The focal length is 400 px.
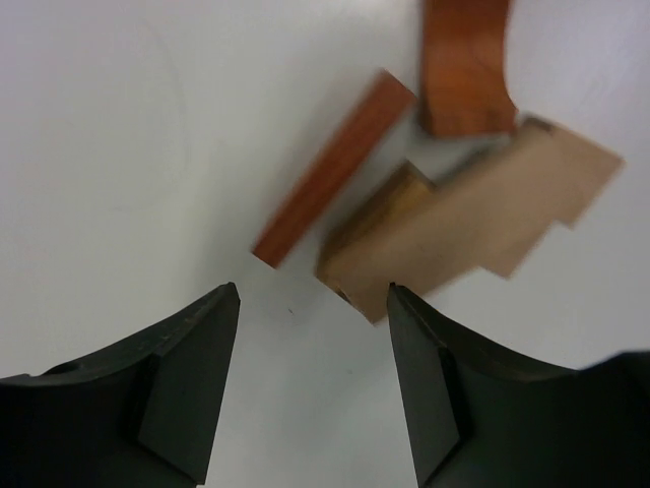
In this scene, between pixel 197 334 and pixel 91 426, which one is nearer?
pixel 91 426

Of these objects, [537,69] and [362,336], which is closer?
[537,69]

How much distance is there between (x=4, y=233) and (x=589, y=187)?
273 millimetres

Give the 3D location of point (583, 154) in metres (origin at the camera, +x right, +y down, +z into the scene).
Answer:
(0.089, -0.032, 0.137)

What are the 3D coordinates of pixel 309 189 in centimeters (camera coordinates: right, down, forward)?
(-0.8, -2.1, 15.5)

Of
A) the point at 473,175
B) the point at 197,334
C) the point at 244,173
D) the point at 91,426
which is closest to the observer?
the point at 91,426

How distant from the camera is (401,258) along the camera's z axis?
145 mm

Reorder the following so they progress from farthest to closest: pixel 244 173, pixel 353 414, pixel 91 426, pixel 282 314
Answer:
pixel 353 414 > pixel 282 314 > pixel 244 173 > pixel 91 426

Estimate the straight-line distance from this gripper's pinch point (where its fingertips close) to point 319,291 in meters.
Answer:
0.059

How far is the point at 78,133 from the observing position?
0.599 feet

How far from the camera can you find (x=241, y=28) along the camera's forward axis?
0.519 ft

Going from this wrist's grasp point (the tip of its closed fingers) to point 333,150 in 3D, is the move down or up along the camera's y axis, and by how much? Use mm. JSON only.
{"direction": "up", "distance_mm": 53}

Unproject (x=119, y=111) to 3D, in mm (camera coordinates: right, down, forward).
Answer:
(-94, -59, 176)

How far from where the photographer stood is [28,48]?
0.168 m

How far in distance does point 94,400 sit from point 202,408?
0.178 ft

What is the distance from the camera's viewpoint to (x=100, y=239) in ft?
0.676

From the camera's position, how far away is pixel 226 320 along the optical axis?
13.7 centimetres

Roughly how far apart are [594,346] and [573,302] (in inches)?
1.25

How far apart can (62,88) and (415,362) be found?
0.186 m

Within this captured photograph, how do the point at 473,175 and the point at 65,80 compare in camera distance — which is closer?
the point at 473,175

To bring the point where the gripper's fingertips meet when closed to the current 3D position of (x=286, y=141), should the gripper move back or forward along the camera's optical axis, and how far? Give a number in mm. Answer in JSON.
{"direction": "forward", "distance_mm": 27}

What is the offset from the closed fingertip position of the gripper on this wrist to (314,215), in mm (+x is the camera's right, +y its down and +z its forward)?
(1, -30, 9)

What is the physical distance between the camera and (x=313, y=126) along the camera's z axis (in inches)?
6.78

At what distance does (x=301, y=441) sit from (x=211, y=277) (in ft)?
0.427

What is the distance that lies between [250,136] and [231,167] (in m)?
0.017

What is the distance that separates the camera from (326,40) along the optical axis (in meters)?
0.157

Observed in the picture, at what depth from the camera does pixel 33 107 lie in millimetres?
179
